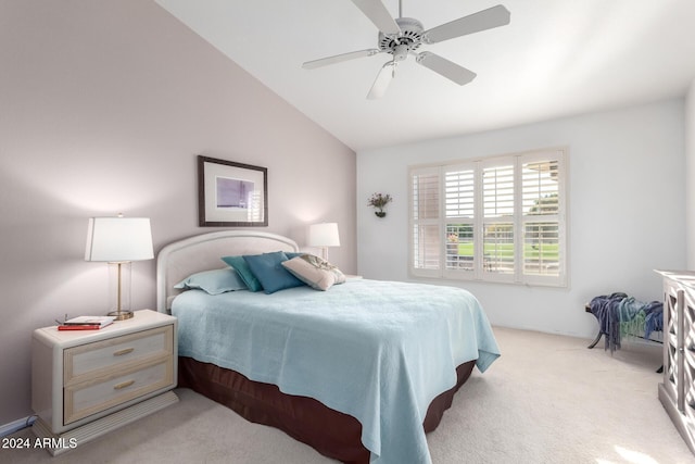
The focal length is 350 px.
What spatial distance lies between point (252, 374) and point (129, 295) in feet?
4.41

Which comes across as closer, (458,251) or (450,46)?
(450,46)

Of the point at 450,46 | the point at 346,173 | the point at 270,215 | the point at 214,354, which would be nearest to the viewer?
the point at 214,354

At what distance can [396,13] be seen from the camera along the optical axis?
2.70m

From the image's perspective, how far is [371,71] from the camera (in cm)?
345

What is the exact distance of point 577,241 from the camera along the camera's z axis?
382 cm

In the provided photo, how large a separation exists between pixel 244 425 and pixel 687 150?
4.39 metres

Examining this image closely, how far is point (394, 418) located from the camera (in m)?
1.67

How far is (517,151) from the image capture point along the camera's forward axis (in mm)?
4160

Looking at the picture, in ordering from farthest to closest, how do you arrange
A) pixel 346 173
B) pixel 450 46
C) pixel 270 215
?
pixel 346 173 → pixel 270 215 → pixel 450 46

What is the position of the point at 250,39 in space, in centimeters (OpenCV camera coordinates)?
(-90, -178, 327)

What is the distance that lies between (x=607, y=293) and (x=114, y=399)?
4459 millimetres

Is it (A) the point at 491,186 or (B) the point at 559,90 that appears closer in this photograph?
(B) the point at 559,90

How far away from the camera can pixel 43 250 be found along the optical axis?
2.36m

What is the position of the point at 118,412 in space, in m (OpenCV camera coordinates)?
(-1.45, 1.14, 2.24)

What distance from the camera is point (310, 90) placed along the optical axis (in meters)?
3.96

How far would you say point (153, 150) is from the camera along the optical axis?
2979mm

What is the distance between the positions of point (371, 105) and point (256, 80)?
51.7 inches

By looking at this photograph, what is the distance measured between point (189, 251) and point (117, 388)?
48.1 inches

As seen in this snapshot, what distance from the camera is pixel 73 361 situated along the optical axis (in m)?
2.02

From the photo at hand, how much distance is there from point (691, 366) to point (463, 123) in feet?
10.2

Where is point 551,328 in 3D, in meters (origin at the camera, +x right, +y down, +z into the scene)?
(2.31, 1.10, 4.01)

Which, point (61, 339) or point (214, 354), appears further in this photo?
point (214, 354)
